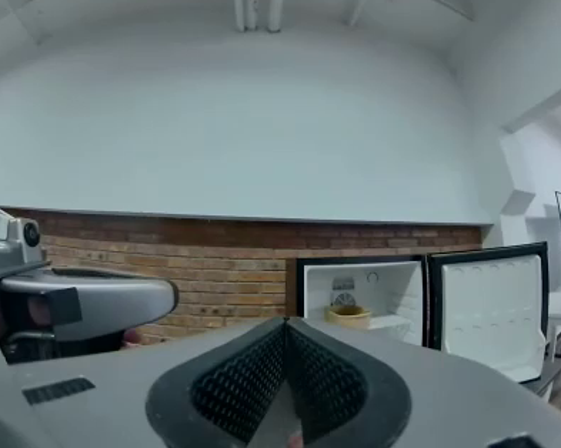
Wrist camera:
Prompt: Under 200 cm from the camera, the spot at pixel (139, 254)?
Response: yes

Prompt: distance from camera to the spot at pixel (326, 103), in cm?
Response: That's 114.6 cm.

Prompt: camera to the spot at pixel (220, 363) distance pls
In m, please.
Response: I'd estimate 0.065 m.

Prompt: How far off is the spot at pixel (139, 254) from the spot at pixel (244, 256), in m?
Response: Around 0.557 m, point to point.

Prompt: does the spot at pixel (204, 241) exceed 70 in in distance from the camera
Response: no

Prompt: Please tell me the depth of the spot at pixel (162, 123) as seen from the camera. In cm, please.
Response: Maybe 101.0 cm.

